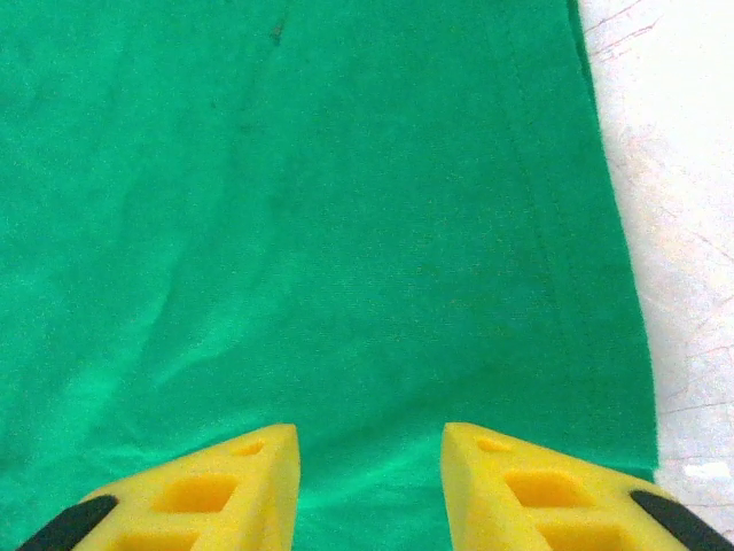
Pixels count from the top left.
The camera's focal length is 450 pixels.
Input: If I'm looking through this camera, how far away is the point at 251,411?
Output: ~7 inches
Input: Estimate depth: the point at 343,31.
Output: ~5 inches
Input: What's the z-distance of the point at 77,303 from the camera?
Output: ~8 inches
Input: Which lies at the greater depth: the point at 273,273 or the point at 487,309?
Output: the point at 273,273
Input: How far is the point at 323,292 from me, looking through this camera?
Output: ~6 inches
